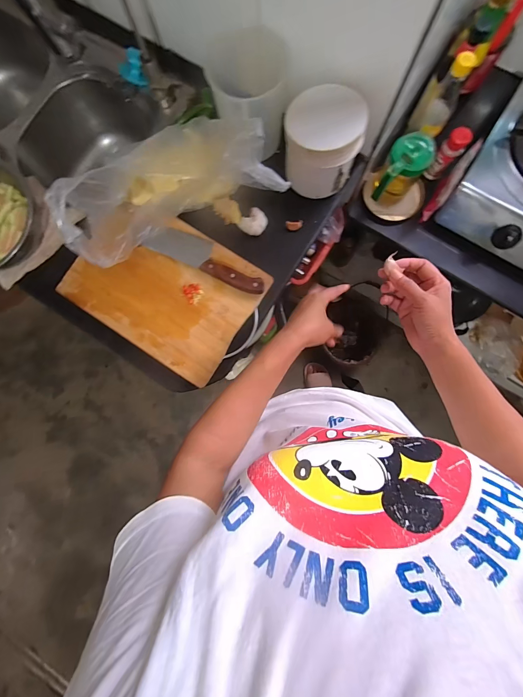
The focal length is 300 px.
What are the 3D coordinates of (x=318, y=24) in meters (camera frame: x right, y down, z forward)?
(0.086, -0.488, 0.424)

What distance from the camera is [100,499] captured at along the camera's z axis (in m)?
1.507

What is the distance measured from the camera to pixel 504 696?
0.135 meters

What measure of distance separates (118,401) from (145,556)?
1321 millimetres

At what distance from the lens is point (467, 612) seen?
15.9cm

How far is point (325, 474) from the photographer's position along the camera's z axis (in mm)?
236

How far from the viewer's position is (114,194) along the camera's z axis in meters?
0.439

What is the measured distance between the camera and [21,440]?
1.385 meters

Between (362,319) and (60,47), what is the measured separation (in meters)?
1.245

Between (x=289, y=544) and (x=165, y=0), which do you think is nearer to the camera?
(x=289, y=544)

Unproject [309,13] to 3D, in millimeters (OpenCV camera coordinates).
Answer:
(72, -500, 418)

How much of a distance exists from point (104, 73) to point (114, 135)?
5.44 inches

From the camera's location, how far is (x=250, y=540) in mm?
207

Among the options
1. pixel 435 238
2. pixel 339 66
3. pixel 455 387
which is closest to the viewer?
pixel 455 387

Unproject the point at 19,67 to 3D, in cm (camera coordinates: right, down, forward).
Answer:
(-69.6, -81.5, 81.5)

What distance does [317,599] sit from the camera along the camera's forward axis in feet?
0.574

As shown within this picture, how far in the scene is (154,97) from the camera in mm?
587

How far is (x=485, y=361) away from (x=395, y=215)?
0.762 meters

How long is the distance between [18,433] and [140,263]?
1.318 meters

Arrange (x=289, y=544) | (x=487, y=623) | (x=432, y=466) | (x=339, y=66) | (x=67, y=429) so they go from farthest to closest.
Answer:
(x=67, y=429) → (x=339, y=66) → (x=432, y=466) → (x=289, y=544) → (x=487, y=623)

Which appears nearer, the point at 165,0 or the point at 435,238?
the point at 165,0

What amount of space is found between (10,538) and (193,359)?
5.455ft

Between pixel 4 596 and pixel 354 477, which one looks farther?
pixel 4 596
